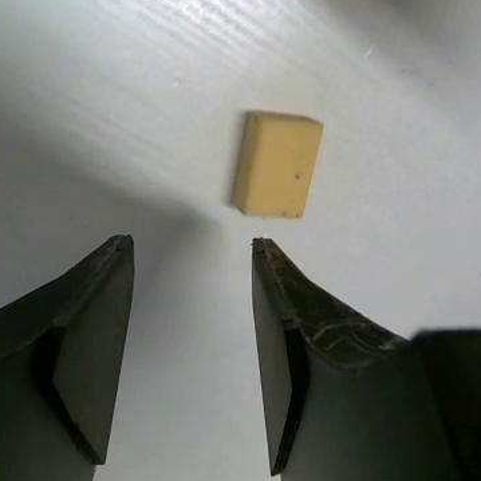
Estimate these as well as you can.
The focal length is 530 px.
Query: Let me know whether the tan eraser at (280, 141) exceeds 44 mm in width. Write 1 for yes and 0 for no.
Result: 0
